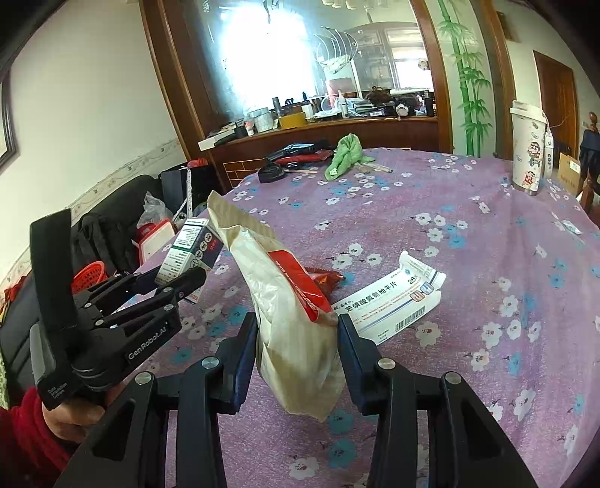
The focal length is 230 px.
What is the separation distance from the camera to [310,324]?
0.104 meters

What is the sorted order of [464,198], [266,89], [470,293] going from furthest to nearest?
[266,89] → [464,198] → [470,293]

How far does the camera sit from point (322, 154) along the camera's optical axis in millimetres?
543

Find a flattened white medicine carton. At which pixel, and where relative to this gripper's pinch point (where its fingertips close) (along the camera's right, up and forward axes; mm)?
[394, 300], offset (86, 0, 60)

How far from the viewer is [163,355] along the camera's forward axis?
8.33 inches

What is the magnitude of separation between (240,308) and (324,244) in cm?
13.1

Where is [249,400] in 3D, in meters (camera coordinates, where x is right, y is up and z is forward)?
(-0.038, -0.115, 0.160)

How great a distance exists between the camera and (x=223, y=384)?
0.068m

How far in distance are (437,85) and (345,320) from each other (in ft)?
2.589

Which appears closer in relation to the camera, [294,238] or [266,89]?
[294,238]

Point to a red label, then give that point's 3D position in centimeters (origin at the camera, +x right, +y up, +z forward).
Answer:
(300, 283), at (0.3, -1.3, 12.0)

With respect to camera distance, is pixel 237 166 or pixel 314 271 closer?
pixel 314 271

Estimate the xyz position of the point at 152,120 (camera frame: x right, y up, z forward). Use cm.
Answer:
(-105.0, 101.7, 121.4)

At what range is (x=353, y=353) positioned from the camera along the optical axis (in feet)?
0.280

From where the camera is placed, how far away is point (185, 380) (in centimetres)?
6.3

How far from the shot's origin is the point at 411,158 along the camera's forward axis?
490 mm

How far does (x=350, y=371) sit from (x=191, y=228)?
0.191 meters

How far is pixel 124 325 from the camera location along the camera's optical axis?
11.3 cm

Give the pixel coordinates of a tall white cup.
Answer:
(529, 145)

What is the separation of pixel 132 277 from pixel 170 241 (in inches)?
11.03
